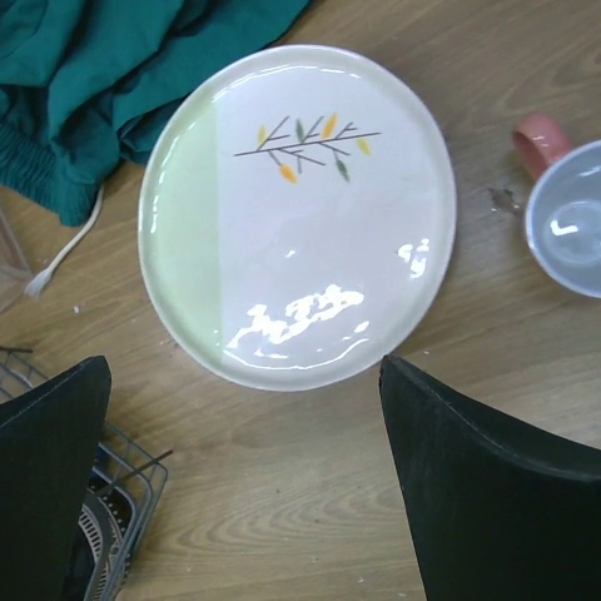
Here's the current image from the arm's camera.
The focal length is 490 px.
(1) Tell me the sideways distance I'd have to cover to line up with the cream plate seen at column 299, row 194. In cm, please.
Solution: 3.0 cm right
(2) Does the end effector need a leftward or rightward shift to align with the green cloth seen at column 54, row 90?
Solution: left
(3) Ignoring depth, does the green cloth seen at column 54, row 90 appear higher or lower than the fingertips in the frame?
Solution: higher
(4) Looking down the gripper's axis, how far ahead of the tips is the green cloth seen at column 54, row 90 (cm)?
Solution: 26.7 cm
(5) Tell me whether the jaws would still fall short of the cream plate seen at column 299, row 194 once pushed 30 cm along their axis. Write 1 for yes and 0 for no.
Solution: 0
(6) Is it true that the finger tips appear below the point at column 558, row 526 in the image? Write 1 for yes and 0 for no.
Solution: 0
